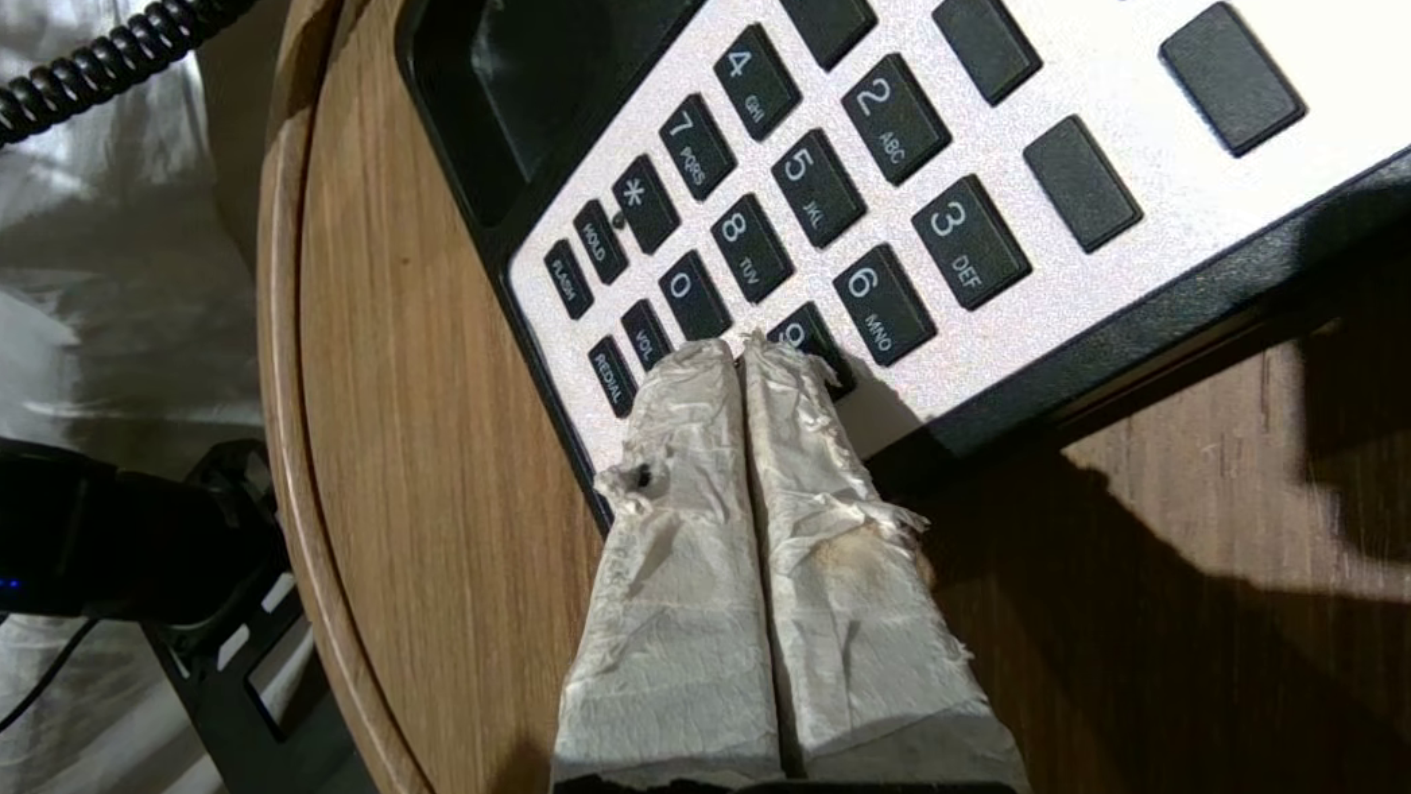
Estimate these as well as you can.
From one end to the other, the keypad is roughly 1.6 centimeters.
